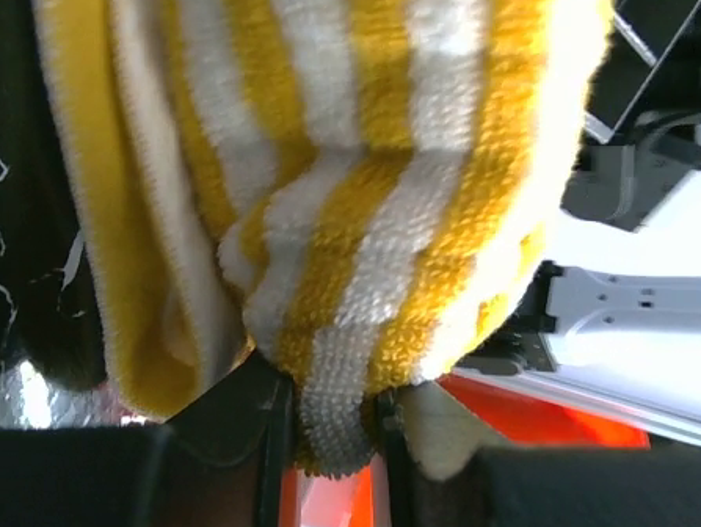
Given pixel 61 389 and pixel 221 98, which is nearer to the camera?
pixel 221 98

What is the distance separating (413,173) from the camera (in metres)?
0.086

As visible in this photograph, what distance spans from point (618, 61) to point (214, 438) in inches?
5.68

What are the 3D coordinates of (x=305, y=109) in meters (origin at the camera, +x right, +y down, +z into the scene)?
(-0.007, -0.022, 0.088)

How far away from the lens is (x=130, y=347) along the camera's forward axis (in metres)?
0.111

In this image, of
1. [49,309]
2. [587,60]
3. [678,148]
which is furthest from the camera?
[678,148]

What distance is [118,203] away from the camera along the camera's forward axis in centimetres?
9.9

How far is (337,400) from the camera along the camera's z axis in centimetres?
10.3

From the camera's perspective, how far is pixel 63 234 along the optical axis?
10.2cm

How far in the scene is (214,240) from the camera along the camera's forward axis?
0.109 m

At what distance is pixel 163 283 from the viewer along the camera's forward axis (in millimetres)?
111

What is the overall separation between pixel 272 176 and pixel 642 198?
25.5cm

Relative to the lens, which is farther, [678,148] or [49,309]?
[678,148]

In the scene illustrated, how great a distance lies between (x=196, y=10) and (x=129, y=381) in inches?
2.63

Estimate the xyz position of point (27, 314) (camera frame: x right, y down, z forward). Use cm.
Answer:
(-5.2, 0.8, 9.8)

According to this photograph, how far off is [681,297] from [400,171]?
0.390 metres

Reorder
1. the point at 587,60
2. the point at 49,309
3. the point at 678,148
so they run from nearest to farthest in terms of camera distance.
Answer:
the point at 587,60
the point at 49,309
the point at 678,148

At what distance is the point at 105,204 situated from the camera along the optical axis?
3.82 inches

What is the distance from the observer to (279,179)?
0.097 m

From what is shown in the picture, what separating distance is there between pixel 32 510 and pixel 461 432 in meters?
0.059

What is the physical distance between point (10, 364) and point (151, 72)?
5.2 centimetres

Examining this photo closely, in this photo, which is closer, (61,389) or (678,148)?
(61,389)

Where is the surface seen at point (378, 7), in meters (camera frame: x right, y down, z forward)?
(0.004, -0.032, 0.076)
